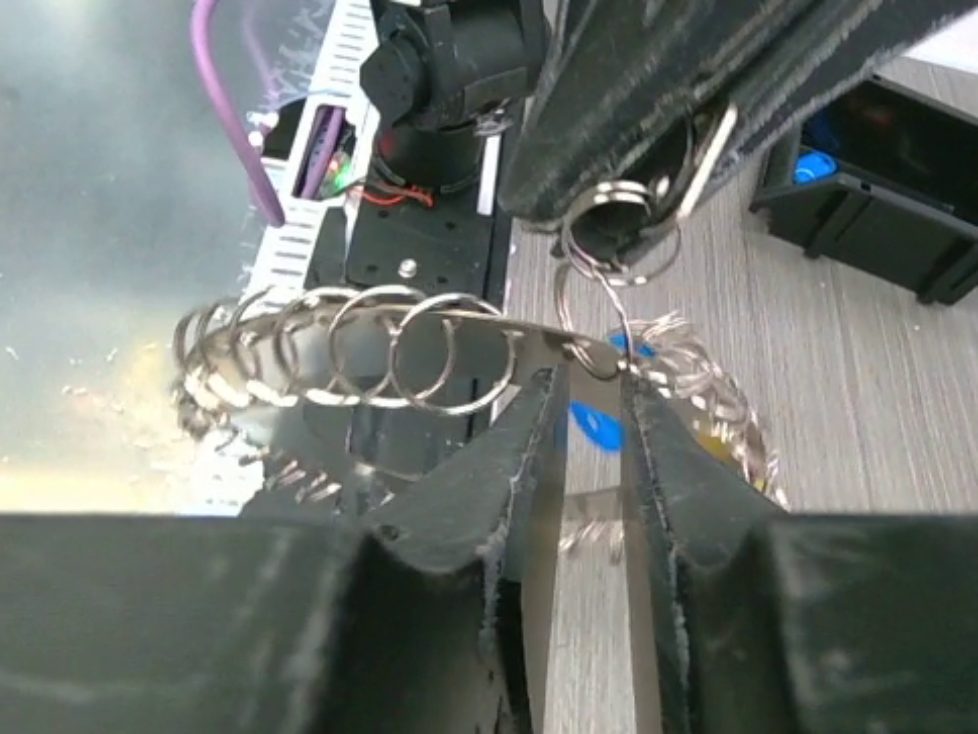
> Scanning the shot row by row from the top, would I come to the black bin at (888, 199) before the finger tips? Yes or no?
yes
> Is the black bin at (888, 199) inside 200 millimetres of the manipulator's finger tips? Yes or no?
no
